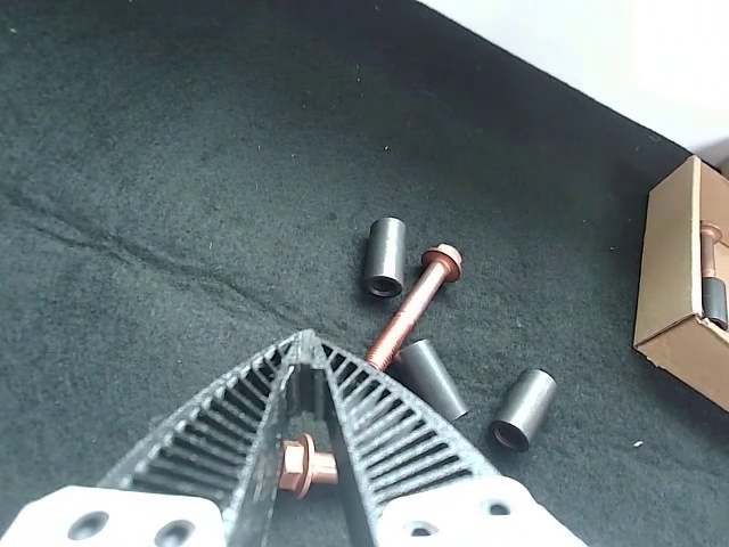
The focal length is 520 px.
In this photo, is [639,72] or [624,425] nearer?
[624,425]

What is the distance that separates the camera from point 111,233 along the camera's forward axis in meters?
0.20

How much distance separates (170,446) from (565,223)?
0.28 meters

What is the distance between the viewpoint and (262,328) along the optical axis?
19.9 centimetres

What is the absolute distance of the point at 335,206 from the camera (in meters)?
0.25

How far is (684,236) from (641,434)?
121mm

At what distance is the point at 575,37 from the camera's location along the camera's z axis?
40.3 cm

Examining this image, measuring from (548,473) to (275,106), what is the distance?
0.699 feet

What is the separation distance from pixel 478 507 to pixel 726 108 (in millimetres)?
480

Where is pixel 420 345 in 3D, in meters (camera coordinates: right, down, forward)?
(0.027, 0.032, 0.206)

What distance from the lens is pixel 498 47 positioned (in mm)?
393

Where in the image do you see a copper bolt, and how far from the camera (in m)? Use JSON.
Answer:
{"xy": [301, 466], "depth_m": 0.164}

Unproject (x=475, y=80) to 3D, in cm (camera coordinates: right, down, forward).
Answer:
(8.3, -12.7, 35.4)

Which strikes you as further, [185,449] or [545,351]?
[545,351]

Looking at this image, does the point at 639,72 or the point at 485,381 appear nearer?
the point at 485,381

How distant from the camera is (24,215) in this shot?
18.6cm

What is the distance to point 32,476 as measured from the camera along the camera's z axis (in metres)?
0.15

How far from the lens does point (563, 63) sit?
41.1 cm
